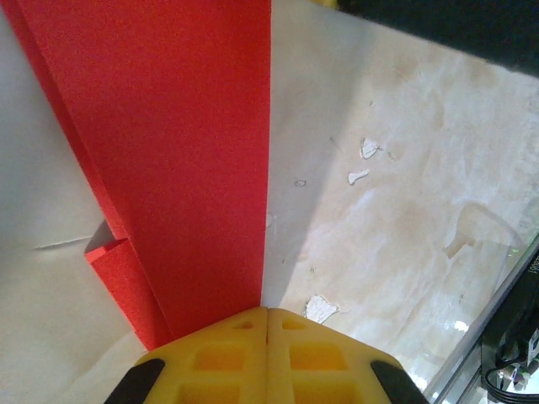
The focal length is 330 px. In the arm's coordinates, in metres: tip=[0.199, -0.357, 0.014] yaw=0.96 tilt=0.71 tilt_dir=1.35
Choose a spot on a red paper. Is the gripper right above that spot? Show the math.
Red paper: at (156, 86)
Where the gripper would land: (262, 322)
Error right in the image ≈ -0.029 m
Error up in the image ≈ 0.062 m
Image right, in the arm's axes = (cos(yaw), sin(yaw)) = (cos(0.96), sin(0.96)) = (0.574, 0.819)
Image up, in the arm's axes = (-sin(yaw), cos(yaw)) = (-0.819, 0.574)
Move = error right × image right + error up × image up = -0.029 × (0.574, 0.819) + 0.062 × (-0.819, 0.574) = (-0.067, 0.012) m
Target = tip + move = (0.199, -0.357) + (-0.067, 0.012) = (0.132, -0.345) m
Length of the move = √((-0.067)² + 0.012²) = 0.068 m
Lined up (within 0.02 m)? 0.068 ≥ 0.02, so no
